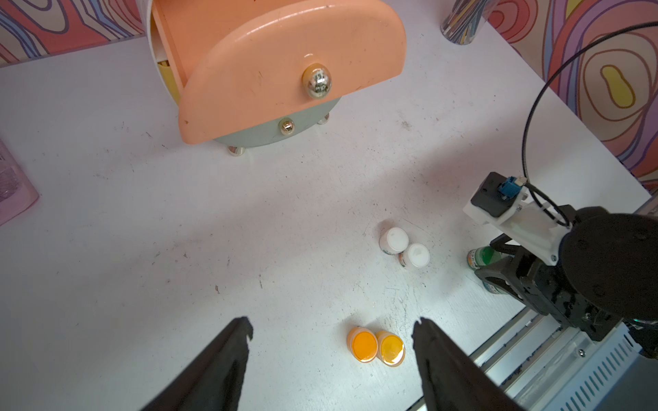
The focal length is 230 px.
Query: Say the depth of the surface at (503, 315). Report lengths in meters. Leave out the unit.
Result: 0.34
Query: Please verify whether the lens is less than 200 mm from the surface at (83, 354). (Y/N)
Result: N
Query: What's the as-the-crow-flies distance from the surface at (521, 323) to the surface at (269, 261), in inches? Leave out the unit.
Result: 15
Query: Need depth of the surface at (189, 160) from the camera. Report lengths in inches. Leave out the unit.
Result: 14
